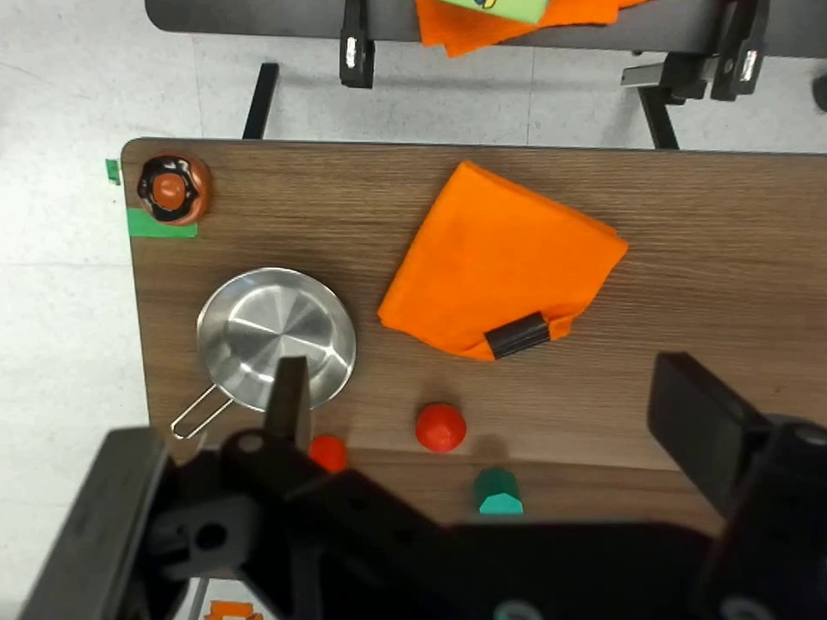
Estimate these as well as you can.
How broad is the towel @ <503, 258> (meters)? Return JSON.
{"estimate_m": 0.158}

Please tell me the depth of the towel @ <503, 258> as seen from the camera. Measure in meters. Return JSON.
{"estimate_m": 0.531}

